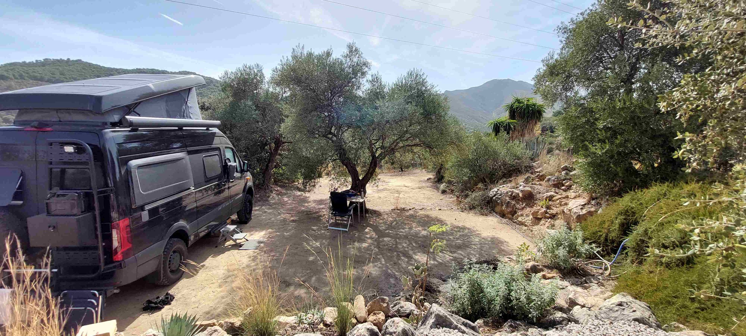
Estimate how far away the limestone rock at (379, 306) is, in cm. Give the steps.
Endpoints: (366, 307), (390, 308)
Physical size ≈ 25.9 cm
Size in the image = sqrt((390 - 366)^2 + (308 - 307)^2) = 24 px
Focal length ≈ 290 px
Depth = focal length * physical size / size in the image = 290 * 25.9 / 24 = 313.0 cm
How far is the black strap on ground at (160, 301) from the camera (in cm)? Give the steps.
Endpoints: (142, 309), (174, 296)
Physical size ≈ 44.1 cm
Size in the image = sqrt((174 - 142)^2 + (309 - 296)^2) = 35 px
Depth = focal length * physical size / size in the image = 290 * 44.1 / 35 = 365.4 cm
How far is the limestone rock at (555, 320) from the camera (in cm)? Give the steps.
Endpoints: (536, 324), (571, 317)
Physical size ≈ 32.4 cm
Size in the image = sqrt((571 - 536)^2 + (324 - 317)^2) = 36 px
Depth = focal length * physical size / size in the image = 290 * 32.4 / 36 = 261.0 cm
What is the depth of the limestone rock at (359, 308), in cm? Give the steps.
Endpoints: (356, 295), (363, 322)
Physical size ≈ 29.3 cm
Size in the image = sqrt((363 - 356)^2 + (322 - 295)^2) = 28 px
Depth = focal length * physical size / size in the image = 290 * 29.3 / 28 = 303.5 cm
